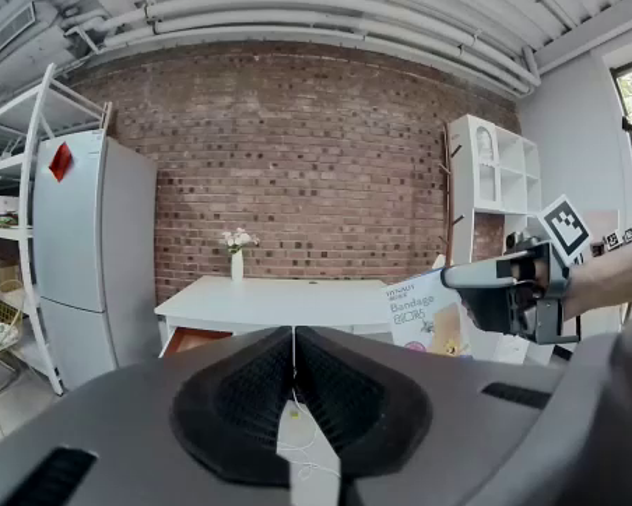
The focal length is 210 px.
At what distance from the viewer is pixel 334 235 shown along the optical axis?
4.806 ft

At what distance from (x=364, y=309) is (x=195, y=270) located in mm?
1120

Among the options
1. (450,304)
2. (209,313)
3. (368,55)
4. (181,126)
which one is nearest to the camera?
(450,304)

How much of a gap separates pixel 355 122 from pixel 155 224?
1639 mm

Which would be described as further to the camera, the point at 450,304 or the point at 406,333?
the point at 406,333

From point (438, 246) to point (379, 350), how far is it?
6.002ft

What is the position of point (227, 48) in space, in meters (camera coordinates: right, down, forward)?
(-0.669, -1.600, 1.114)

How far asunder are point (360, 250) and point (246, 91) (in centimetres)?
143.0

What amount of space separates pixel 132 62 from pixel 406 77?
7.927 feet

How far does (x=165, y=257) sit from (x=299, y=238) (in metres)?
0.968

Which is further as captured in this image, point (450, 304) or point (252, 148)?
point (252, 148)

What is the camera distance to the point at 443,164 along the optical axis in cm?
155.7

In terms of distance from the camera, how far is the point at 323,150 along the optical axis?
1.369 meters

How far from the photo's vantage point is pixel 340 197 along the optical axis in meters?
1.436

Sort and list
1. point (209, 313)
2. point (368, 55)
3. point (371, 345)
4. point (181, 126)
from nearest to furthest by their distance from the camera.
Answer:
point (371, 345) → point (209, 313) → point (181, 126) → point (368, 55)

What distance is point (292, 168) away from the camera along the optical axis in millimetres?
1350

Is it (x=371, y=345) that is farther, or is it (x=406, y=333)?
(x=406, y=333)

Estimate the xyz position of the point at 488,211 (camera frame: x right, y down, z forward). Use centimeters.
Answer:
(135.4, -28.1, 141.0)

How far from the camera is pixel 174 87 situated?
1.095 meters

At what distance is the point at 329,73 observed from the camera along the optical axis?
1289 mm

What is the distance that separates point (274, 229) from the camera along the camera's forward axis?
138.8cm

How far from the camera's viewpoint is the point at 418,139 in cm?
148.8

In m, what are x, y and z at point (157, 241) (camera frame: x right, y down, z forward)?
(-1.114, -0.058, 1.258)
